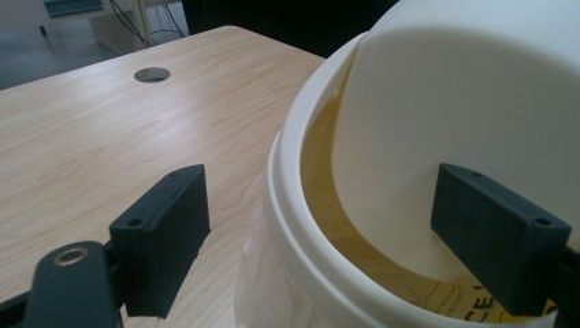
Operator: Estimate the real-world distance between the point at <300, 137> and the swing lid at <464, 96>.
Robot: 5.6 cm
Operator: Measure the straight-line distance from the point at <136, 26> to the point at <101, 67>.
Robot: 121.7 cm
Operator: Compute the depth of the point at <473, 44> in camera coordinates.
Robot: 9.2 cm
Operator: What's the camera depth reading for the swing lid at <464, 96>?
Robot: 9.7 cm
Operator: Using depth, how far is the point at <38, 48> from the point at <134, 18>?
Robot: 68.7 cm
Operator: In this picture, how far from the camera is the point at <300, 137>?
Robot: 10.3 cm
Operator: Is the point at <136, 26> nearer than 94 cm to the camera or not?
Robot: No
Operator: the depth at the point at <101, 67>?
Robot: 43.1 cm
